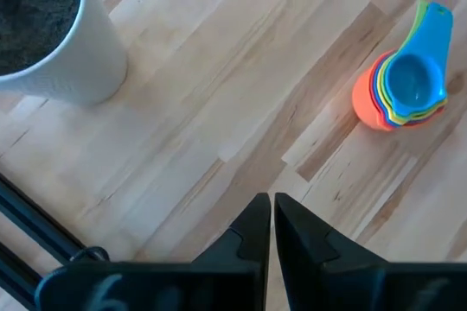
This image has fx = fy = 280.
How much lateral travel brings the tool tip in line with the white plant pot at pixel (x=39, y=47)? Maybe 16.8 cm left.
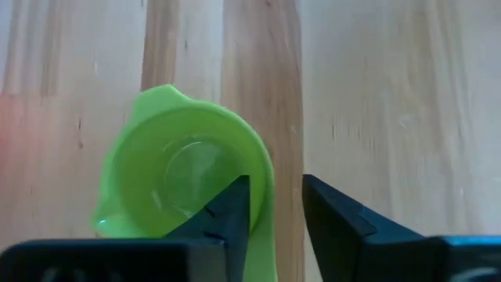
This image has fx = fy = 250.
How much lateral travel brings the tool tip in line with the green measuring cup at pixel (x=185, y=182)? Maybe 4.5 cm left.
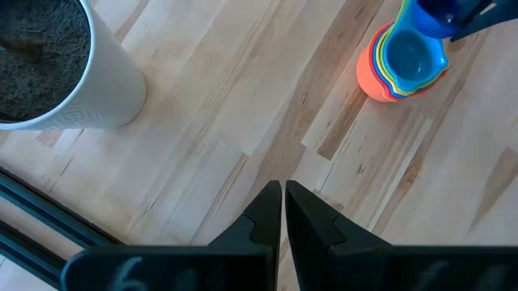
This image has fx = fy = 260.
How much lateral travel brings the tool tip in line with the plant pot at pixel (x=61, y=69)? Maybe 17.9 cm left.
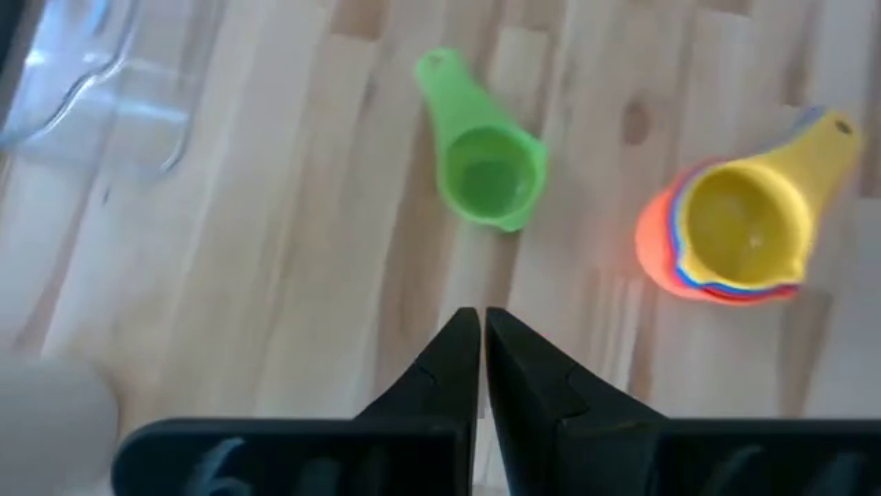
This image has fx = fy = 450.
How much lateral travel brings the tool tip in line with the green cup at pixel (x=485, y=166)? Maybe 1.8 cm right.
